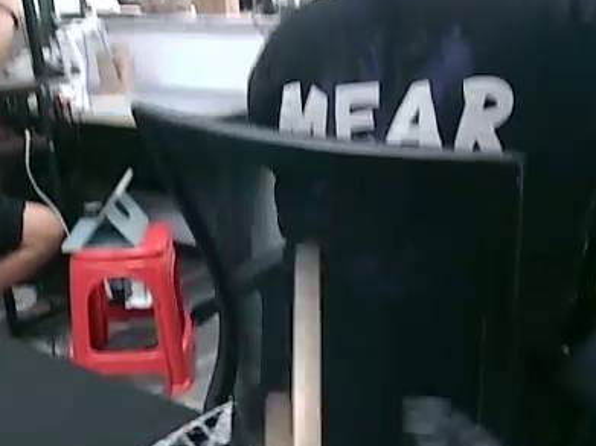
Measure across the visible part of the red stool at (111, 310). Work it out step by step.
Actual size ≈ 27.2 cm
Edge pixels: (70, 312), (183, 308)
Apparent size = √((183 - 70)² + (312 - 308)²) = 113 px
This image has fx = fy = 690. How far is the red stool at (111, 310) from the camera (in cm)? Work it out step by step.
Distance from the camera = focal length · actual size / apparent size = 690 · 27.2 / 113 = 166.1 cm
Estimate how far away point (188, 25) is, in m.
1.917
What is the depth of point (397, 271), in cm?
66.2
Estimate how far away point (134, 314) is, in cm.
195.5
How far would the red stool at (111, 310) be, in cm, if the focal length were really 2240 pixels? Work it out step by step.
Distance from the camera = focal length · actual size / apparent size = 2240 · 27.2 / 113 = 539.2 cm
